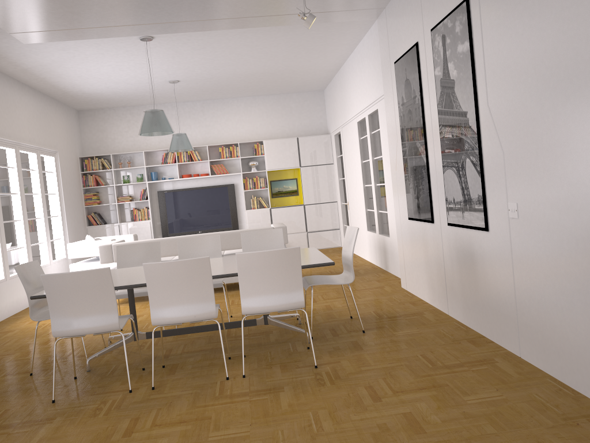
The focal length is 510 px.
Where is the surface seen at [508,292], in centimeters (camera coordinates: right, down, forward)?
(155, 59, 370)

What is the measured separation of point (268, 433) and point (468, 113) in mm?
2756

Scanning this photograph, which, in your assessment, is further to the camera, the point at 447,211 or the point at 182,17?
the point at 182,17

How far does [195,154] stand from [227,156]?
0.69 metres

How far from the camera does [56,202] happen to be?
30.6 ft

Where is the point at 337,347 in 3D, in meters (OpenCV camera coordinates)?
(0.35, 1.14, 4.26)

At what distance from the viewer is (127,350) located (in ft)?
15.7

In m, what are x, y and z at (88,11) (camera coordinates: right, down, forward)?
(-2.07, -2.00, 5.13)

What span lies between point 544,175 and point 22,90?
7977 millimetres

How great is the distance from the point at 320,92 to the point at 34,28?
6.93 meters

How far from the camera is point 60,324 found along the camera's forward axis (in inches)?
144

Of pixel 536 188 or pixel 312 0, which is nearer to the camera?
pixel 536 188

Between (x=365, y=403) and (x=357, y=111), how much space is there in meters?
6.10

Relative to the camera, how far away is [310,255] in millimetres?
4757

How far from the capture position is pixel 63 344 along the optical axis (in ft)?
17.2

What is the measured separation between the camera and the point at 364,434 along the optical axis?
108 inches

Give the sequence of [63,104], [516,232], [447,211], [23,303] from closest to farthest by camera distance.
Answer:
[516,232] → [447,211] → [23,303] → [63,104]

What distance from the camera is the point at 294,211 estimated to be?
437 inches

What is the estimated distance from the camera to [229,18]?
5.72m

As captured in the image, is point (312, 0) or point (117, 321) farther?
point (312, 0)

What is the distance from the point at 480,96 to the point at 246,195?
7892mm

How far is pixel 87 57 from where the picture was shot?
7.24 meters

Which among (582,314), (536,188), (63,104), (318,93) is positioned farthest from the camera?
(318,93)
